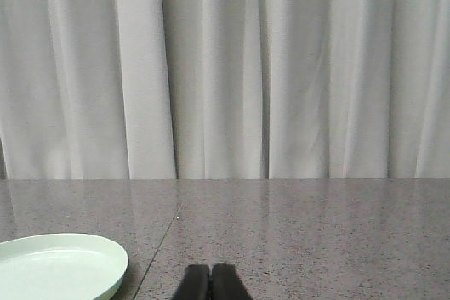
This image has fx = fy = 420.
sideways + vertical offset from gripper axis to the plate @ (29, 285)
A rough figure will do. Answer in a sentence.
Aligning the claw with the plate @ (29, 285) in the tool frame takes 17cm left and 16cm down.
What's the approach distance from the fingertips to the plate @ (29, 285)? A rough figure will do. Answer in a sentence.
The gripper's remaining advance to be level with the plate @ (29, 285) is 25cm.
